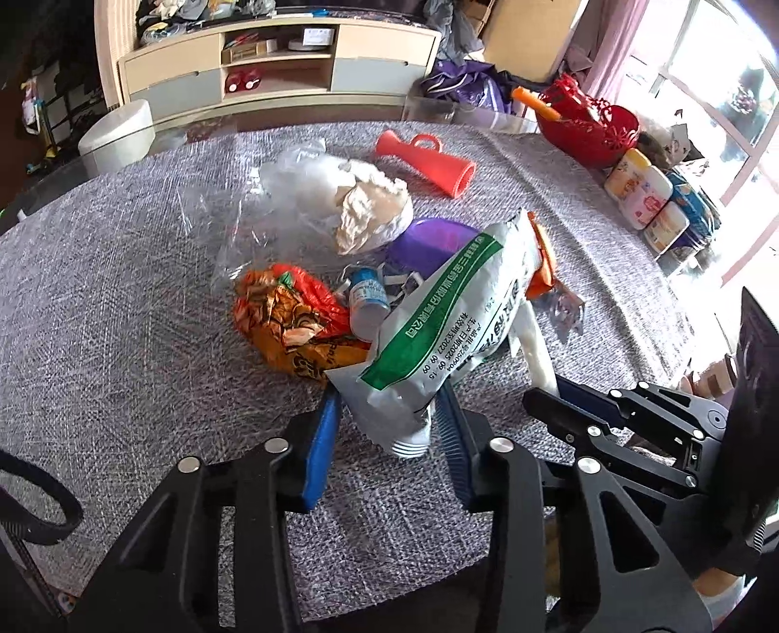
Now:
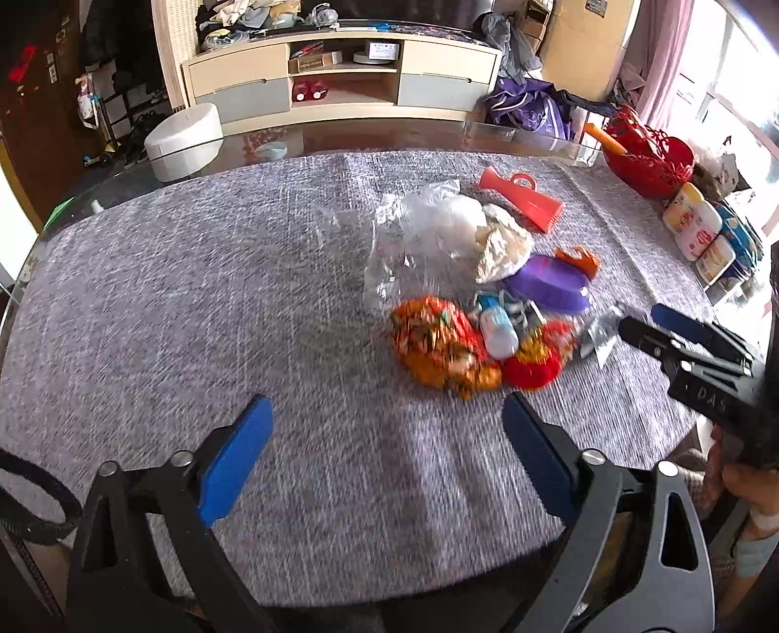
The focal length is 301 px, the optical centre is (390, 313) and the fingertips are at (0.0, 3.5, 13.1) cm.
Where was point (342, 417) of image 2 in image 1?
[190, 421]
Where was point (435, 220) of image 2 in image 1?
[293, 186]
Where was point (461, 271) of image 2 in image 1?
[327, 244]
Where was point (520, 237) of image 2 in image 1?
[390, 194]
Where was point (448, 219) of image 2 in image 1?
[305, 183]
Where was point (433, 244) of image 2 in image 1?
[291, 215]
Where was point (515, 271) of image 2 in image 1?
[394, 237]
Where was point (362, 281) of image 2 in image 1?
[215, 264]
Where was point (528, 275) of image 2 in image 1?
[411, 242]
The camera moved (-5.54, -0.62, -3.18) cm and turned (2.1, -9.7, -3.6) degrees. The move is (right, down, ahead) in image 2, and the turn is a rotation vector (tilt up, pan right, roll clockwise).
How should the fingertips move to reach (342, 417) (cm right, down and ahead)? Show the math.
In image 1: (190, 421)
Lens distortion: too large to triangulate
Depth by eye ≈ 16.5 cm
Right of the camera ≈ -2.8 cm
Down from the camera ≈ 6.0 cm
Offset = (right, down, depth) - fingertips = (-2.8, 6.0, 16.5) - (0.0, 3.5, 13.1) = (-2.8, 2.5, 3.4) cm
Would closing now pinch that exact spot? no
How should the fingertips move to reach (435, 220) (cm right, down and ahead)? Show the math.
In image 1: (293, 186)
Lens distortion: too large to triangulate
Depth by eye ≈ 19.0 cm
Right of the camera ≈ 2.9 cm
Down from the camera ≈ -6.1 cm
Offset = (right, down, depth) - fingertips = (2.9, -6.1, 19.0) - (0.0, 3.5, 13.1) = (2.9, -9.6, 5.9) cm
Would closing now pinch that exact spot? no
